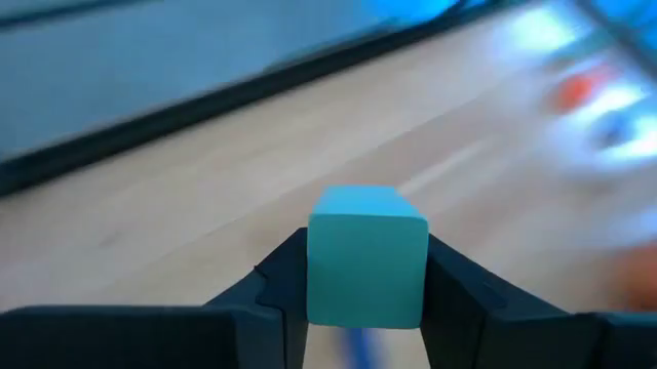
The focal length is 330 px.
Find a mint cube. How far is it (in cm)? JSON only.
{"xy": [366, 269], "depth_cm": 8.3}
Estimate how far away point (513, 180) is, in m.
0.394
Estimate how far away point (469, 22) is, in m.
0.510
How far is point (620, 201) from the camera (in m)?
0.416
